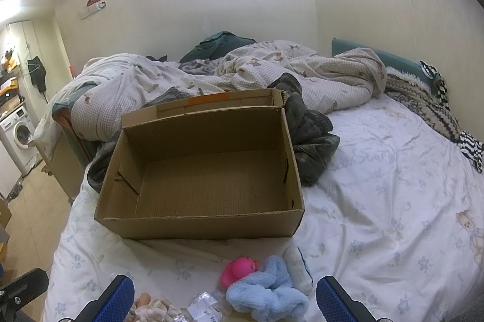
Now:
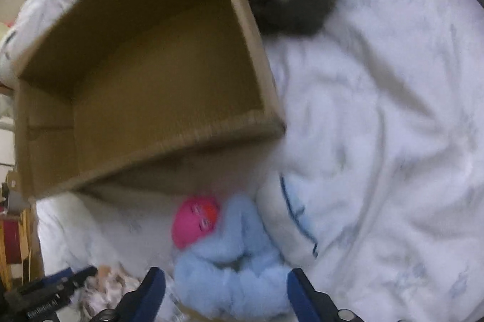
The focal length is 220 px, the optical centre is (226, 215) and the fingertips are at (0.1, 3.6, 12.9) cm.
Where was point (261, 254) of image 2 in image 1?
[284, 284]
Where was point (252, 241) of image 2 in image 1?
[280, 276]
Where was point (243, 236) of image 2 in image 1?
[276, 272]
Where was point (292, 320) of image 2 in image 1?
out of view
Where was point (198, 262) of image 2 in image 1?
[248, 285]
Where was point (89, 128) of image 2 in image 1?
[154, 200]
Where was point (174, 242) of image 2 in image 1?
[226, 279]
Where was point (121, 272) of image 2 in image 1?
[164, 301]
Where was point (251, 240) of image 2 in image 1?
[280, 275]
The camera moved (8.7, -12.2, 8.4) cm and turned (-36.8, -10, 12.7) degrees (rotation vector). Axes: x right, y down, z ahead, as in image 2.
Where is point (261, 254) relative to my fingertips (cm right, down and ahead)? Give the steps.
In image 1: (284, 284)
Lens distortion: small
Corrected for the turn = (284, 284) rotated by (36.8, 10, -12.7) degrees = (330, 117)
Shift in y = 117 - 254 = -137 px
Pixels from centre = 117 - 215 = -98 px
Depth = (focal length * move down - pixels from centre * move ahead) / shift = (220 * (-12.2) - (-98) * 8.4) / (-137) = (-2684 - (-823.2)) / (-137) = -1860.8 / (-137) = 13.6 cm
Right of the camera = (x - centre x) * depth / focal length = (261 - 226) * 13.6 / 220 = 2.2 cm
Down from the camera = (y - centre y) * depth / focal length = (254 - 215) * 13.6 / 220 = 2.4 cm
Offset = (right, down, depth) - fingertips = (2.2, 2.4, 13.6) - (0.1, 3.6, 12.9) = (2.1, -1.2, 0.7) cm
Between the fingers? maybe
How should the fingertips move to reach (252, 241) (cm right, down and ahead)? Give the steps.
In image 1: (280, 276)
Lens distortion: small
Corrected for the turn = (280, 276) rotated by (36.8, 10, -12.7) degrees = (325, 109)
Shift in y = 109 - 241 = -132 px
Pixels from centre = 109 - 215 = -106 px
Depth = (focal length * move down - pixels from centre * move ahead) / shift = (220 * (-12.2) - (-106) * 8.4) / (-132) = (-2684 - (-890.4)) / (-132) = -1793.6 / (-132) = 13.6 cm
Right of the camera = (x - centre x) * depth / focal length = (252 - 226) * 13.6 / 220 = 1.6 cm
Down from the camera = (y - centre y) * depth / focal length = (241 - 215) * 13.6 / 220 = 1.6 cm
Offset = (right, down, depth) - fingertips = (1.6, 1.6, 13.6) - (0.1, 3.6, 12.9) = (1.5, -2.0, 0.7) cm
Between the fingers? no
